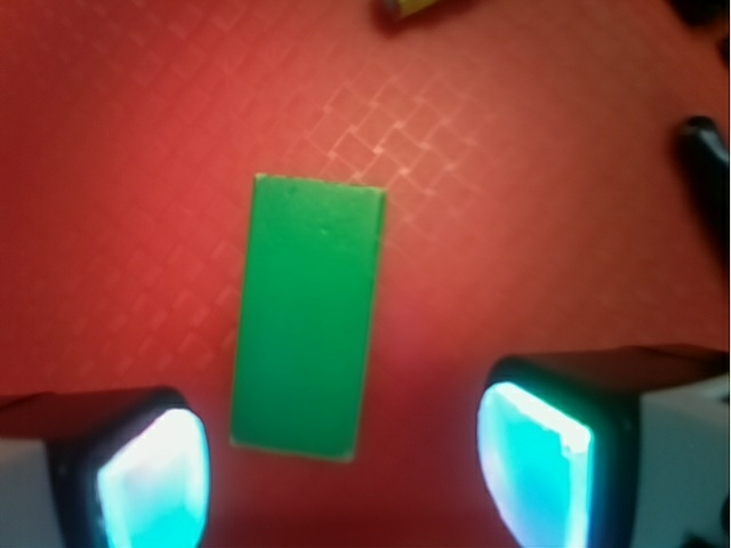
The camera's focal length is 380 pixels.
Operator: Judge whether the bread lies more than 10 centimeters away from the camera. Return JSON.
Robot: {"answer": null}
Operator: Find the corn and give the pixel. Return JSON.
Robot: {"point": null}
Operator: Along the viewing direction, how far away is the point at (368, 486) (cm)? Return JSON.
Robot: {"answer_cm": 10}
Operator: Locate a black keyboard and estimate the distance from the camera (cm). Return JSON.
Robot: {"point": null, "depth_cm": null}
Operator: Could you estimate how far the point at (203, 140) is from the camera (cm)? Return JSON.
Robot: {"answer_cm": 10}
